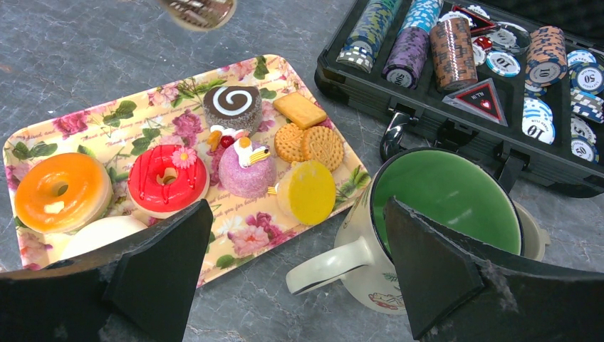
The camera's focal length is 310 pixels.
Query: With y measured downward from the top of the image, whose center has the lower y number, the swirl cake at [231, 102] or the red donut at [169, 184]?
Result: the swirl cake
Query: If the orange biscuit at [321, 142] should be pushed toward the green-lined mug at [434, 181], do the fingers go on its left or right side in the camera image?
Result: left
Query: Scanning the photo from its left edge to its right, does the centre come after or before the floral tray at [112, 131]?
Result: after
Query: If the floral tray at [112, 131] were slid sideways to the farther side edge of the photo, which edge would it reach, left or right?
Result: right
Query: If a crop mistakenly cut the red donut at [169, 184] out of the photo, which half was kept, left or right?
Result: right
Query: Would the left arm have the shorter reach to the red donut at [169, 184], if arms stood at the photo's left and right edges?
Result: yes
